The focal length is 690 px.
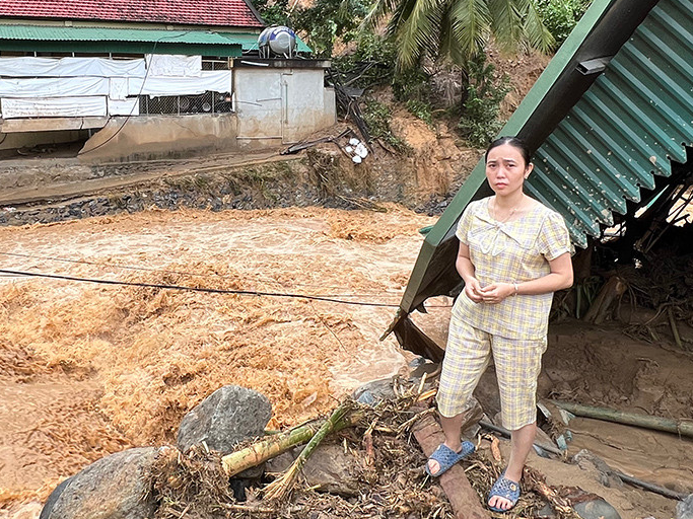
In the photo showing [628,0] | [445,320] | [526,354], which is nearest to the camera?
[526,354]

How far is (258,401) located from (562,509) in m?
1.76

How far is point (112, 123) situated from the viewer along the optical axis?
1673 centimetres

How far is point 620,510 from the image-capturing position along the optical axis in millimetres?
3464

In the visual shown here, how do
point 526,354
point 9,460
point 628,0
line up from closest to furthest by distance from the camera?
point 526,354
point 628,0
point 9,460

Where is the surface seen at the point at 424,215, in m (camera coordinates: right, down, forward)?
(2.09, -1.19, 18.90)

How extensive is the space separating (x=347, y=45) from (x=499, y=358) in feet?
79.9

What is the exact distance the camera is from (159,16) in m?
17.6

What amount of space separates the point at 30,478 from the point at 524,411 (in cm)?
456

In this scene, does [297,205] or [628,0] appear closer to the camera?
[628,0]

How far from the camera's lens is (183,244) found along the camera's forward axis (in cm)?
1353

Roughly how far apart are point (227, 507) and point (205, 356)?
16.6ft

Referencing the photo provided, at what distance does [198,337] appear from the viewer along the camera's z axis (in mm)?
8593

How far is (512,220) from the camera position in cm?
317

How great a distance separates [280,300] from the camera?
33.0 ft

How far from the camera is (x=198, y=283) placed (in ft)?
35.1

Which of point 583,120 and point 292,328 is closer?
point 583,120

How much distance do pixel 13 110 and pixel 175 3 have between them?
561 cm

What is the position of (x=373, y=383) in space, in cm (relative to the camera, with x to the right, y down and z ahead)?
(22, 103, 566)

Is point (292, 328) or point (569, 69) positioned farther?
point (292, 328)

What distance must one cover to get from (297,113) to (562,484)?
1681 cm

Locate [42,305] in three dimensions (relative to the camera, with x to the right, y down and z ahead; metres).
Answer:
(-4.39, 0.66, 9.58)

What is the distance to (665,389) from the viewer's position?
17.4 feet
